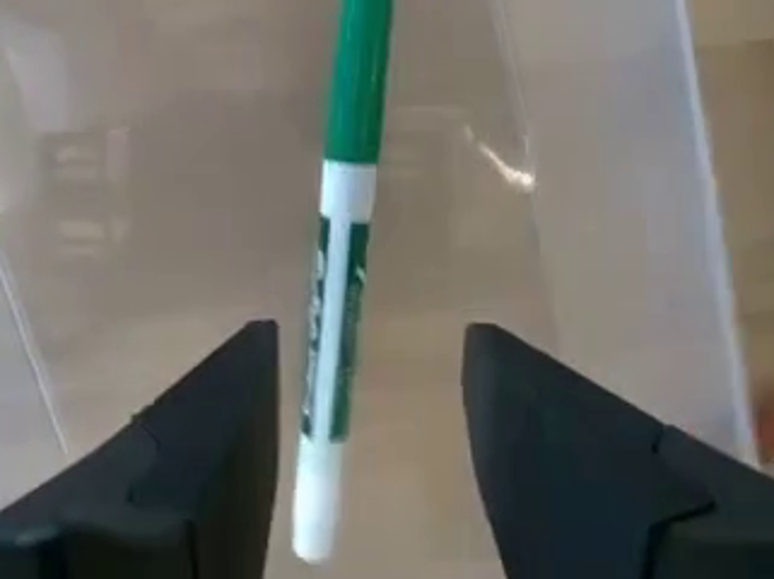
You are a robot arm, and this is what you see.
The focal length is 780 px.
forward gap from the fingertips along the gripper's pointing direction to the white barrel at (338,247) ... 6 cm
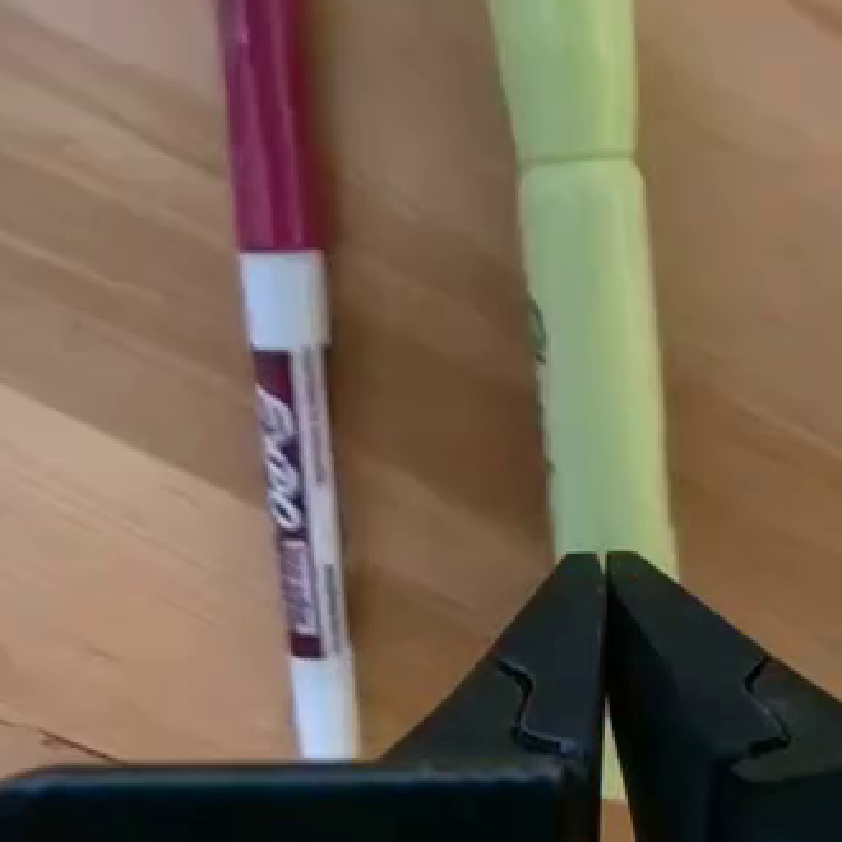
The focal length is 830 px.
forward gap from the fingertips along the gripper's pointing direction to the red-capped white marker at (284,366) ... 2 cm
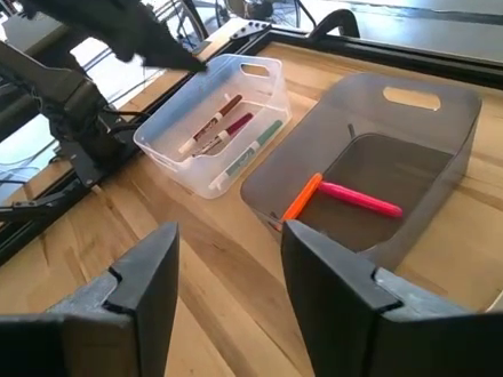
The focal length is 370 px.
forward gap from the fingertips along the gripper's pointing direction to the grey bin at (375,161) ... 29 cm
